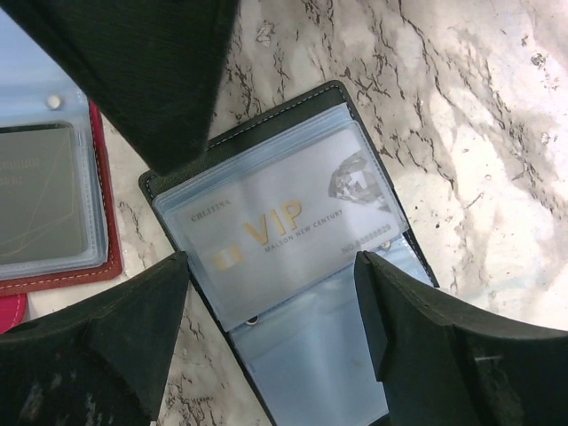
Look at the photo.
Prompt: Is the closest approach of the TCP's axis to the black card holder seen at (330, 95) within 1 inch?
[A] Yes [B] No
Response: B

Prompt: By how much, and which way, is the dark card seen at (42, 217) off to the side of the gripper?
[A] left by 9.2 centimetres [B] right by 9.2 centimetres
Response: A

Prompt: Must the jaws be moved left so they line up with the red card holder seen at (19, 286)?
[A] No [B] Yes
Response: B

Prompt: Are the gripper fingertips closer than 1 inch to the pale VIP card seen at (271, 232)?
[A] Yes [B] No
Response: A

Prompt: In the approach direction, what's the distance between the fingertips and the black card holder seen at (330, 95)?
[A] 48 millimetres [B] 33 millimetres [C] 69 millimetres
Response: C

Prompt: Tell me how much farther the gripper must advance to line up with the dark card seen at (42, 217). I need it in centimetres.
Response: 0.7 centimetres

